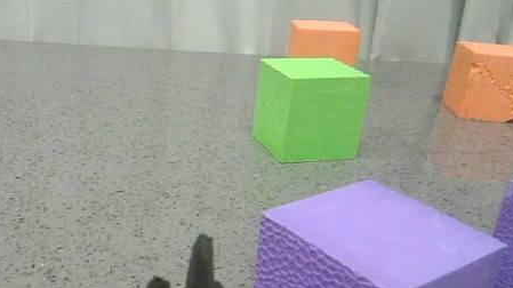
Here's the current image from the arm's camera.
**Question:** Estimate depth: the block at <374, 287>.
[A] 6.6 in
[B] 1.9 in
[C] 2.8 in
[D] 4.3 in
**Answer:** [A] 6.6 in

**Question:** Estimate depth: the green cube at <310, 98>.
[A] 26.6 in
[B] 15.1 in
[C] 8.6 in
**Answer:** [B] 15.1 in

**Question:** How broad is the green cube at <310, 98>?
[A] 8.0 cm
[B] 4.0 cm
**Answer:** [A] 8.0 cm

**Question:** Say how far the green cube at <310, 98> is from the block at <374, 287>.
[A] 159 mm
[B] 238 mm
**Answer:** [B] 238 mm

